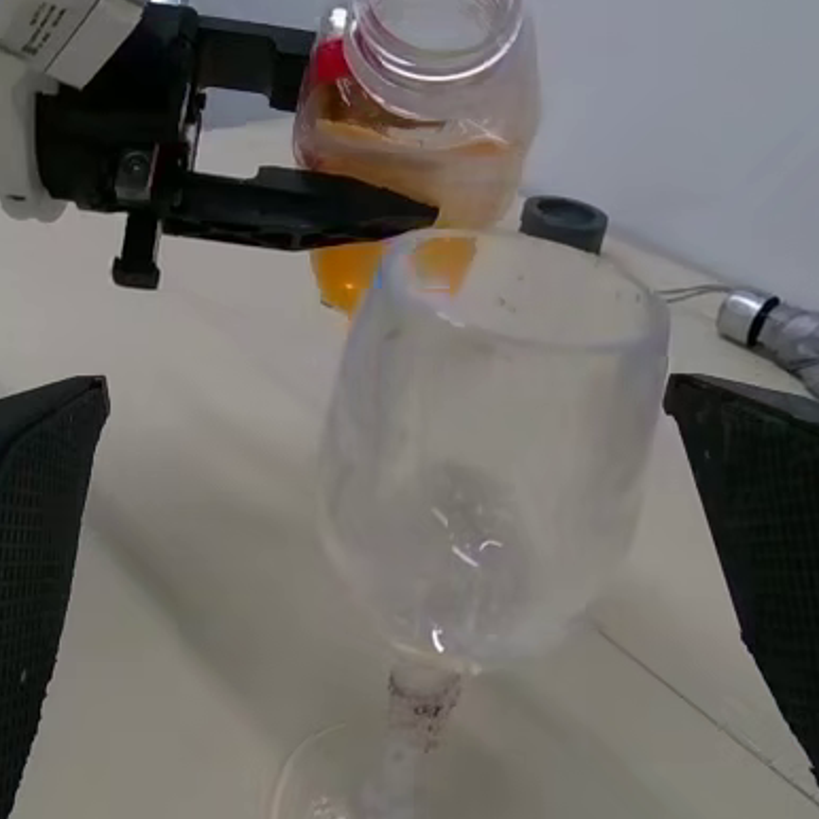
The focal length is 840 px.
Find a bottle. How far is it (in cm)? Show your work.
Pixel: (421, 98)
Opposite edges: (318, 32), (538, 110)
Size in the image = sqrt((538 - 318)^2 + (110 - 32)^2) = 233 px
Real size: about 6.4 cm
Depth = focal length * real size / size in the image = 840 * 6.4 / 233 = 23.1 cm
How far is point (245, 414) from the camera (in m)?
0.414
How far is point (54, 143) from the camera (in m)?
0.223
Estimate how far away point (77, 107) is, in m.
0.216
